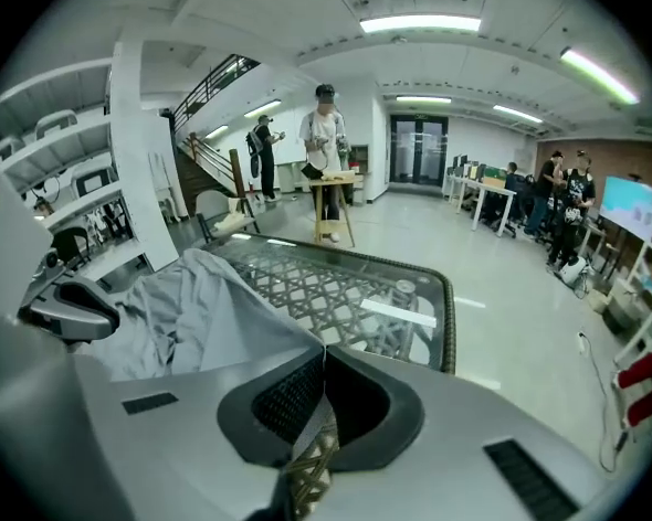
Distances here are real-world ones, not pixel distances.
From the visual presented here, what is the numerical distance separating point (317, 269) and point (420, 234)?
7.352 ft

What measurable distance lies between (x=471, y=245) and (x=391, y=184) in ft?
13.905

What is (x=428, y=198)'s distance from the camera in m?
4.240

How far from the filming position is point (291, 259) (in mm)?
354

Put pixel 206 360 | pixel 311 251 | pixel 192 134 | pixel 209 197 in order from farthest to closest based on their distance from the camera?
pixel 192 134, pixel 209 197, pixel 311 251, pixel 206 360

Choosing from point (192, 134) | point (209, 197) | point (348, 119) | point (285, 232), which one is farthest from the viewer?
point (192, 134)

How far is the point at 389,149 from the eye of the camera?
4.710m

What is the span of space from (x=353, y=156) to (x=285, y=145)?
185.7 centimetres

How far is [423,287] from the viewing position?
0.806 feet

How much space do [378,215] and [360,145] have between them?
5.565ft

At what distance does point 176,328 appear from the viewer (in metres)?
0.178

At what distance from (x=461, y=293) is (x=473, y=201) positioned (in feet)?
10.805

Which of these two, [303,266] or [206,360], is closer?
[206,360]

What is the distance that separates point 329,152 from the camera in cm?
154.3

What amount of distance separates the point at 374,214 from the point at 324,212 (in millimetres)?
1349

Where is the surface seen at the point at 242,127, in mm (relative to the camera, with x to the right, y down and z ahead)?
(-2387, -3857, 3802)

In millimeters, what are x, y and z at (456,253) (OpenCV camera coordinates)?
(1498, -92, 1631)

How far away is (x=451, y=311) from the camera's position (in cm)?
19.3

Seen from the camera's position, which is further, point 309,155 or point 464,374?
point 309,155

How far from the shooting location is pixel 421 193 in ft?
15.416

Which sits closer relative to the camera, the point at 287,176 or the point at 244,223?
the point at 244,223

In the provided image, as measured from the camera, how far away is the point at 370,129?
2.917 meters

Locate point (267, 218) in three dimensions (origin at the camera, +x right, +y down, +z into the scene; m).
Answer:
(-0.908, -0.672, 2.511)
